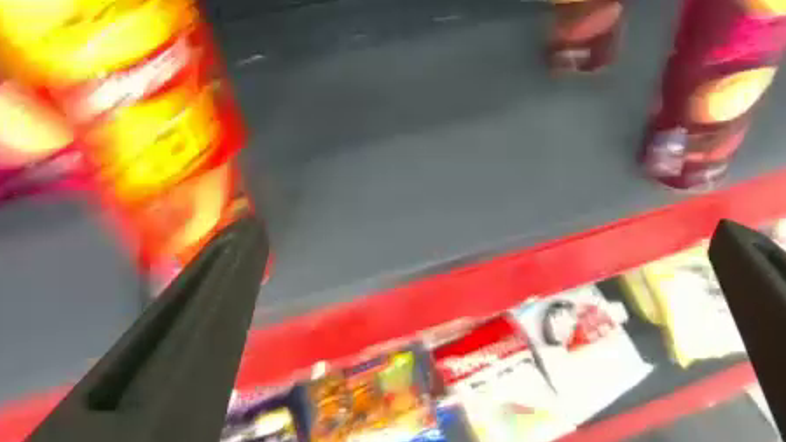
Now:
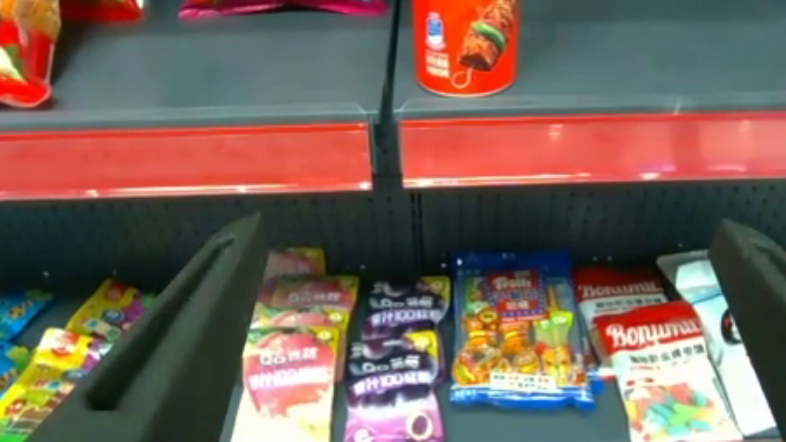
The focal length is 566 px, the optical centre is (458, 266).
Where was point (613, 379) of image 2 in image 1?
[458, 407]
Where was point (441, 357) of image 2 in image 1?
[297, 434]
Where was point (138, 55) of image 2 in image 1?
out of view
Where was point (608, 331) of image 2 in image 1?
[447, 363]
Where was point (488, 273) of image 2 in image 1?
hidden
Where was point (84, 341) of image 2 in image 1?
out of view
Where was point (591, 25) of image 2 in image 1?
[339, 161]
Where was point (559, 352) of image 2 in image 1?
[407, 396]
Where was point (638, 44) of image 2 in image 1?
[384, 186]
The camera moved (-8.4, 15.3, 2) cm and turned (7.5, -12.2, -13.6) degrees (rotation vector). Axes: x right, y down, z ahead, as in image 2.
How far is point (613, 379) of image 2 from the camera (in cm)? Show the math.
Match in image 1: (458, 407)
Lens distortion: small
Without the rotation = (458, 407) rotated by (-7.5, 12.2, 13.6) degrees = (537, 502)
Parallax in y = 502 - 379 = 123 px
Pixels from centre = 502 - 266 = 236 px
Depth = (focal length * move down - pixels from centre * move ahead) / parallax = (566 * 15.3 - 236 * 2) / 123 = (8659.8 - 472) / 123 = 8187.8 / 123 = 66.6 cm
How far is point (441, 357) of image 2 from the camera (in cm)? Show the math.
Match in image 1: (297, 434)
Lens distortion: small
Without the rotation = (297, 434) rotated by (-7.5, 12.2, 13.6) degrees = (373, 479)
Parallax in y = 479 - 357 = 122 px
Pixels from centre = 479 - 266 = 213 px
Depth = (focal length * move down - pixels from centre * move ahead) / parallax = (566 * 15.3 - 213 * 2) / 122 = (8659.8 - 426) / 122 = 8233.8 / 122 = 67.5 cm
